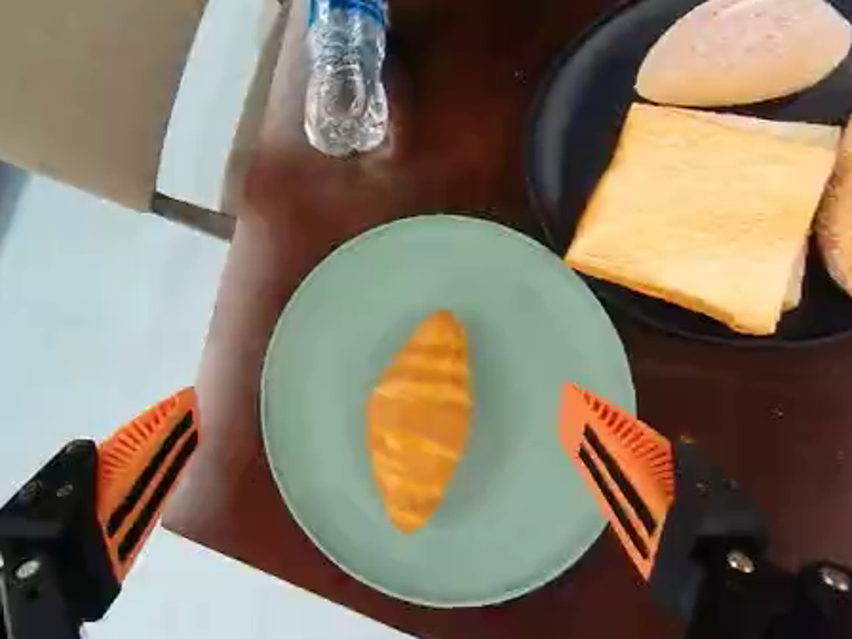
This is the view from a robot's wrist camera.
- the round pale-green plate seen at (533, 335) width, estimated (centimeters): 25.6
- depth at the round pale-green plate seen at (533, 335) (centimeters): 30.4
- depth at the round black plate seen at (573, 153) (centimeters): 32.4
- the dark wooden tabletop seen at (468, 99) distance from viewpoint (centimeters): 36.5
